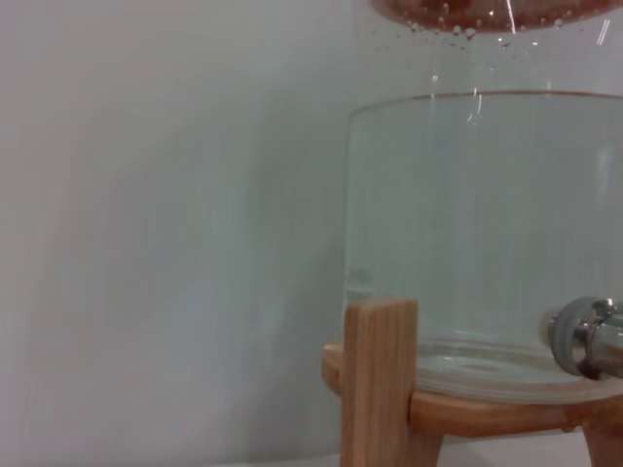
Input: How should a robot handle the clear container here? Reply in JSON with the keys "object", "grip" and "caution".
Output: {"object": "clear container", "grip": "hold the sides gently and evenly, keeping it upright", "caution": "it may be breakable, so avoid knocking it or pulling on its fitting"}
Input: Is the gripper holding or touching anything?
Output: No gripper can be seen in the photo, and nothing appears to be held.
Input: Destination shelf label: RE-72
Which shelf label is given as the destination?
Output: The destination shelf label is RE-72.
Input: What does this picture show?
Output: A clear drinks dispenser with a shiny metal tap sits on a wooden stand in front of a plain pale wall.
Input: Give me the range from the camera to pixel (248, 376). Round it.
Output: 42 centimetres.
